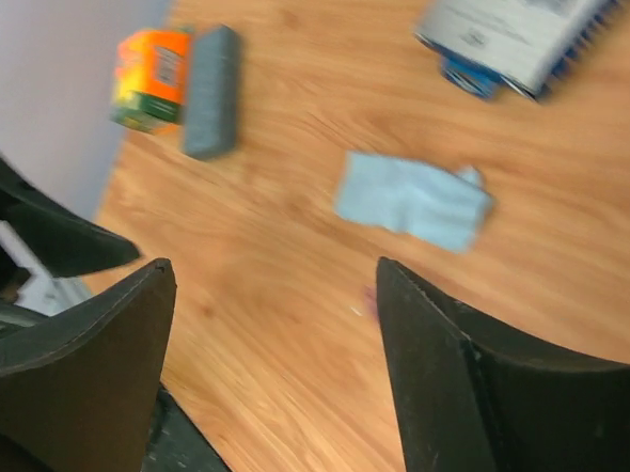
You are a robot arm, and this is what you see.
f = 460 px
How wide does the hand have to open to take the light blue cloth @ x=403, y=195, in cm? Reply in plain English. The real-world width of the light blue cloth @ x=403, y=195 is close to 5.7 cm.
